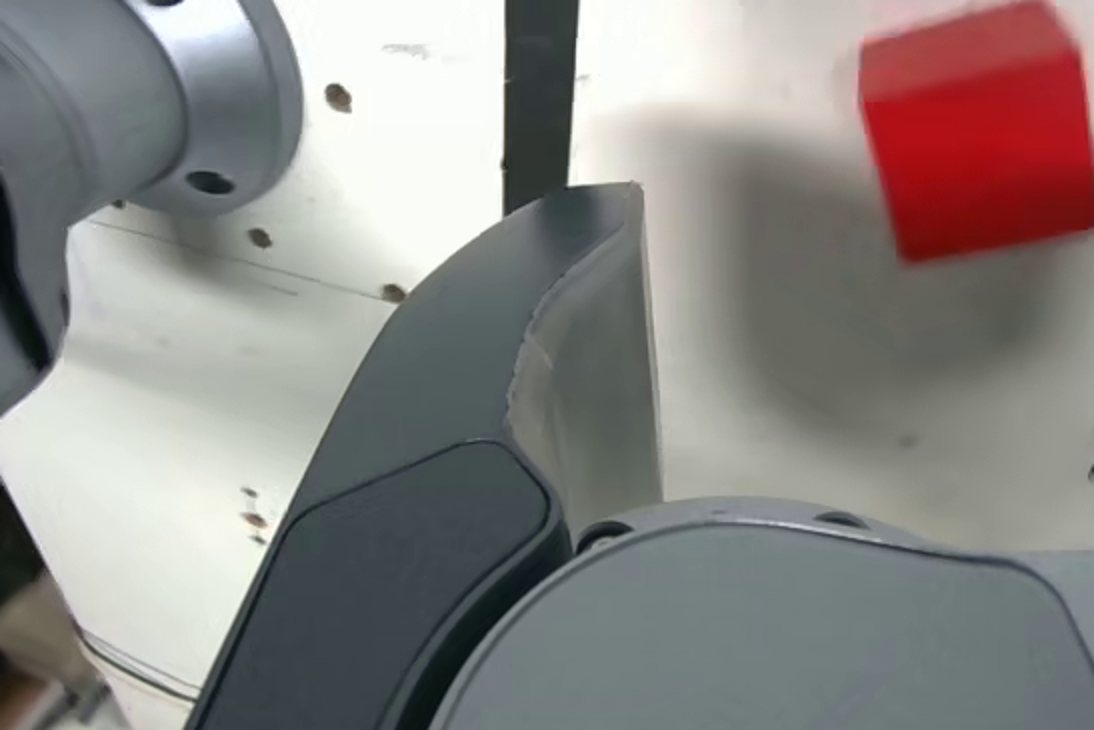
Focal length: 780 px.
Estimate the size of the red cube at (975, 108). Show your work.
Actual size: about 5.1 cm
Endpoints: (956, 19), (1004, 244)
Apparent size = sqrt((1004 - 956)^2 + (244 - 19)^2) = 230 px
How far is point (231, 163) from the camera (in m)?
0.232
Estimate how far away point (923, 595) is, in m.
0.054
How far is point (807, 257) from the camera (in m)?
0.220
